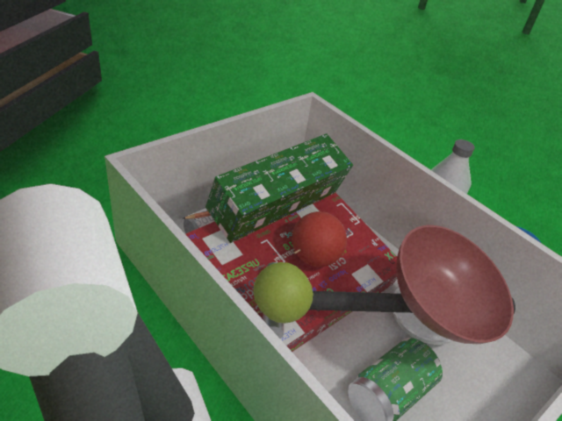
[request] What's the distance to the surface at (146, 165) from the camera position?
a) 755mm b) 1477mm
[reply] a
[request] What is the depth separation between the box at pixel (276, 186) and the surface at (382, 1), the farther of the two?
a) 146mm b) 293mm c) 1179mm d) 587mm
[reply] c
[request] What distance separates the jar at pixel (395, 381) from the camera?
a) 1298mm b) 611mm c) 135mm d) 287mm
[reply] b
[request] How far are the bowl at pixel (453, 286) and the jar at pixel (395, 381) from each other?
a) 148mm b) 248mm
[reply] a
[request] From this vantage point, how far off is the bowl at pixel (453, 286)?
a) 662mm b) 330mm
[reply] a
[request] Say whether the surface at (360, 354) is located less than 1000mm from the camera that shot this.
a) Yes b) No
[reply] a
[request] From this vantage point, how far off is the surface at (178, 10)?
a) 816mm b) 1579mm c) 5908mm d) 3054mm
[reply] b
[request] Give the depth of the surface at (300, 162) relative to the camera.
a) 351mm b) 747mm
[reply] b
